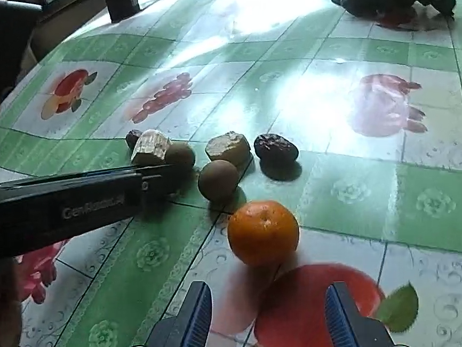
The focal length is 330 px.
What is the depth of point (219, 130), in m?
0.25
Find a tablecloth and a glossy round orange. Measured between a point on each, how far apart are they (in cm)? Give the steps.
Tablecloth: at (447, 203), depth ≈ 16.2 cm
Glossy round orange: at (263, 233), depth ≈ 14.8 cm
Offset across the image ≈ 10.3 cm
Depth offset = 16.2 − 14.8 = 1.4 cm
Distance = √(offset across the image² + depth offset²) = √(10.3² + 1.4²) = 10.4 cm
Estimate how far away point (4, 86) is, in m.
0.09
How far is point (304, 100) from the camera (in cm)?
25.3
